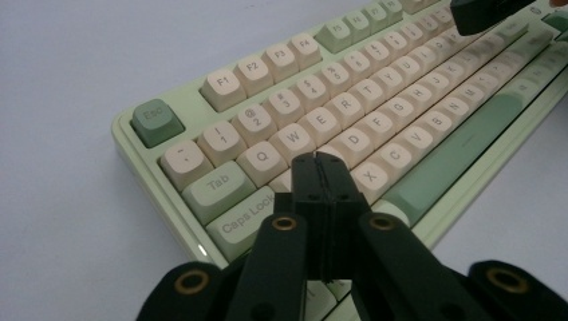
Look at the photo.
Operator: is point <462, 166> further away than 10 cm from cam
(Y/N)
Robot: Y.
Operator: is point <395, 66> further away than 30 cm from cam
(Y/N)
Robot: N.
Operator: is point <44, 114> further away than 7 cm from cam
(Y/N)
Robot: Y.
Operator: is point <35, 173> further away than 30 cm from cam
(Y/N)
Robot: N.
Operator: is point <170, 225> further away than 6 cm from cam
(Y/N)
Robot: Y.
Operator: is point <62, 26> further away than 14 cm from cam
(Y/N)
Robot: Y.
